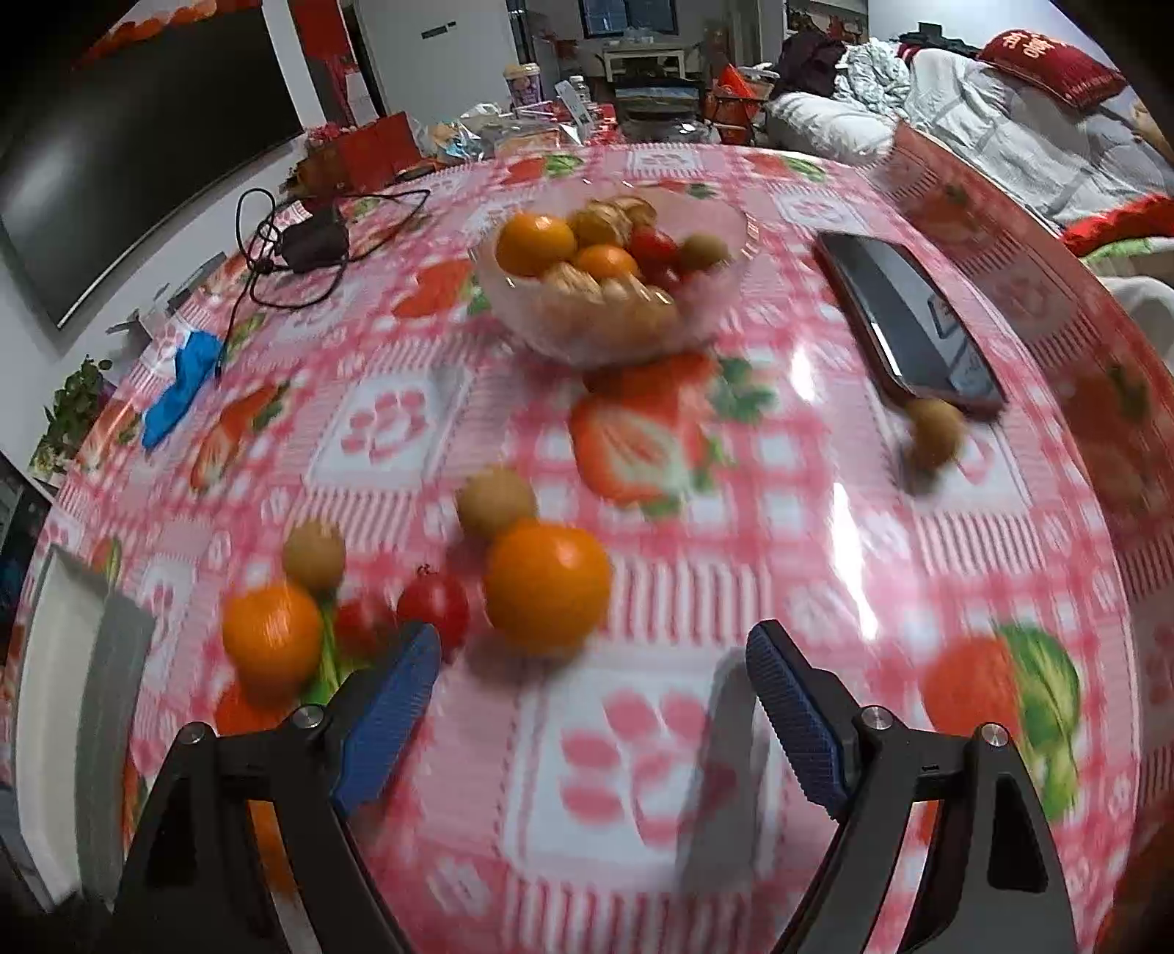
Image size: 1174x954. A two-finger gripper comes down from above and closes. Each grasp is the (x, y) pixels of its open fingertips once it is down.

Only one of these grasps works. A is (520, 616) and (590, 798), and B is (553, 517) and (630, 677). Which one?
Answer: B

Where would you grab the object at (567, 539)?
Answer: [[471, 655], [642, 552]]

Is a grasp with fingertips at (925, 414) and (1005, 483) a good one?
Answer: No

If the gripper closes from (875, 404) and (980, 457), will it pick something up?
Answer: Yes

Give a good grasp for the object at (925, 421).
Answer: [[884, 408], [971, 480]]

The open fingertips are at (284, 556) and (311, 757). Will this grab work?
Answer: No

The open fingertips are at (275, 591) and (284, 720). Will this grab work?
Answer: Yes

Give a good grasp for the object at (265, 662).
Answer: [[244, 681], [349, 606]]

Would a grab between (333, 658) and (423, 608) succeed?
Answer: No

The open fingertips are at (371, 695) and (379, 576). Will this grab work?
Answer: Yes

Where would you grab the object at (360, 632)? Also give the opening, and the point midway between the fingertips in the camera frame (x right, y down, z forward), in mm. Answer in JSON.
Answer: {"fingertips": [[374, 582], [379, 691]], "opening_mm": 39, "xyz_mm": [-71, 44, 132]}

